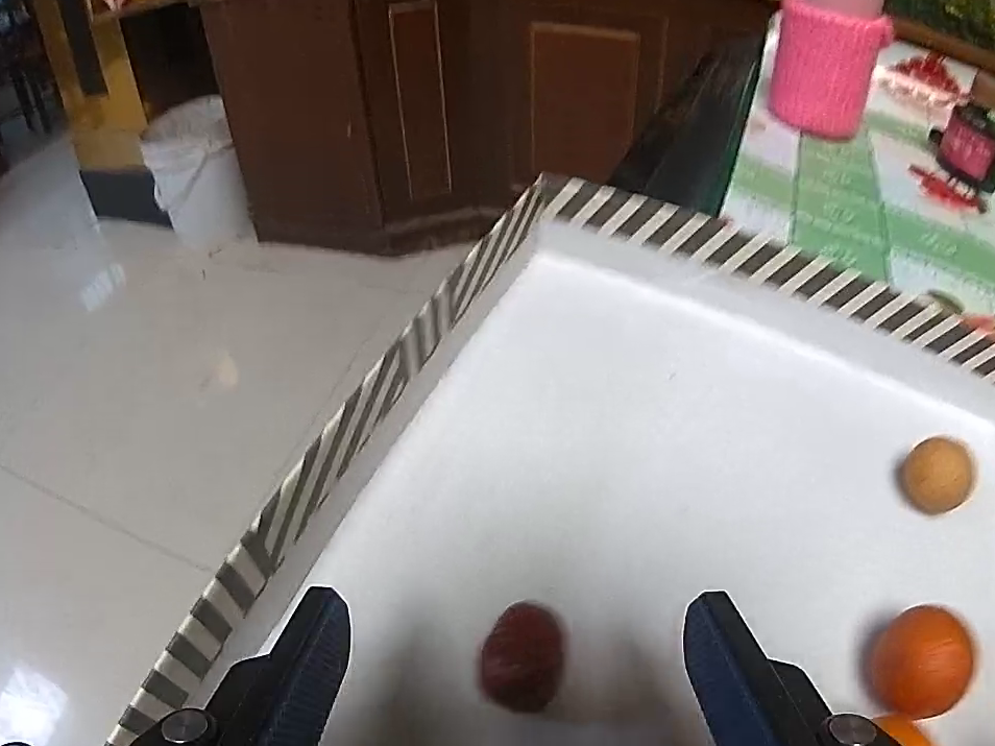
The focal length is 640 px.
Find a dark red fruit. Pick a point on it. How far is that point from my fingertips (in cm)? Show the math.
Where the fingertips would meet: at (513, 616), depth ~ 13.1 cm
Dark red fruit: at (520, 671), depth ~ 14.2 cm
Ahead = object depth - fingertip depth = 14.2 - 13.1 = 1.1 cm
Right of the fingertips ~ 0.2 cm
Down from the fingertips ~ 1.6 cm
Straight-line distance = sqrt(ahead**2 + right**2 + down**2) = sqrt(1.1**2 + 0.2**2 + 1.6**2) = 2.0 cm
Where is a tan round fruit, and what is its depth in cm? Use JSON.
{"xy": [936, 475], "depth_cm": 17.9}
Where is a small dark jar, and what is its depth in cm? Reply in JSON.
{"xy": [977, 144], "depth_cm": 35.0}
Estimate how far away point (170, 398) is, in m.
1.272
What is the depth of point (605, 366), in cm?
22.6
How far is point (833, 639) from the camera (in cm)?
16.4
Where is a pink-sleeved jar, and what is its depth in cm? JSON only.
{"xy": [831, 45], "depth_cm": 34.0}
